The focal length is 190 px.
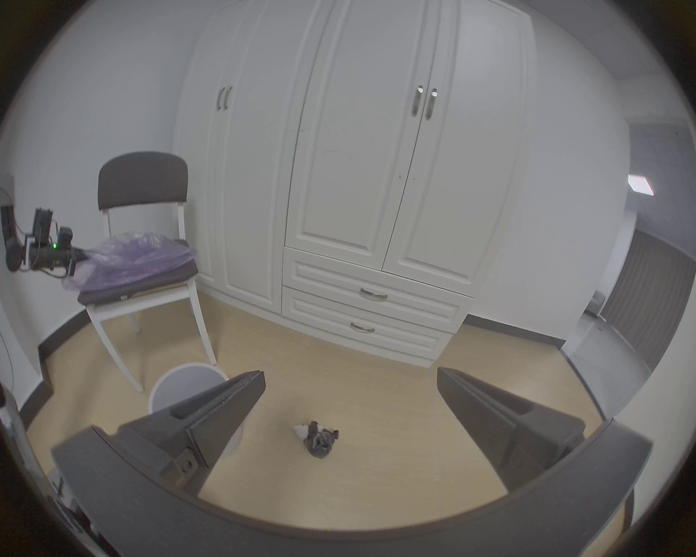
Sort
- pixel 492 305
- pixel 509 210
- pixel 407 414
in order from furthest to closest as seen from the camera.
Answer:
pixel 492 305, pixel 407 414, pixel 509 210

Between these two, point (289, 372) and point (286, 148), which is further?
point (289, 372)

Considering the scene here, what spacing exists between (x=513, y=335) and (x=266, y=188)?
2028mm

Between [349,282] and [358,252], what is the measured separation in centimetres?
12.7

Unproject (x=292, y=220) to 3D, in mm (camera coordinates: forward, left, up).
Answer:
(689, 211, 225)

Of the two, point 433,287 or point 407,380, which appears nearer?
point 433,287

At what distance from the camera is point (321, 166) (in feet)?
1.92

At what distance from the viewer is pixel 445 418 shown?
2.046ft

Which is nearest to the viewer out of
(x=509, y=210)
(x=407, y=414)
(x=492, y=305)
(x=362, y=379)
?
(x=509, y=210)

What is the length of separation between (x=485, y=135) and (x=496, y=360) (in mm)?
1262

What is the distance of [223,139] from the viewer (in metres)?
0.59

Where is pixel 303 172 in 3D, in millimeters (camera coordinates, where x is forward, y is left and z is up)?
(605, 158, 377)

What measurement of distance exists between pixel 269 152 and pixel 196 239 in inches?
24.92

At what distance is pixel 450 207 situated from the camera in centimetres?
55.6

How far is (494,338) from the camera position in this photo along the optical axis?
3.925 ft

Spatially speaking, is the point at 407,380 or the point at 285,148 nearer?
the point at 285,148

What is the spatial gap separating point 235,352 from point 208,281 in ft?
1.58

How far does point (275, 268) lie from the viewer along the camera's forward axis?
2.608ft

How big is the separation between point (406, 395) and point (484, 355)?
2.318 feet

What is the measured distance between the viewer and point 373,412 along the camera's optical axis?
0.63 meters

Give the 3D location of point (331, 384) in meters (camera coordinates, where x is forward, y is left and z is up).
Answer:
(0.710, 0.067, -0.434)

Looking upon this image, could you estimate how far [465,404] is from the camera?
0.212 ft

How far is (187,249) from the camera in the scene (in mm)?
446
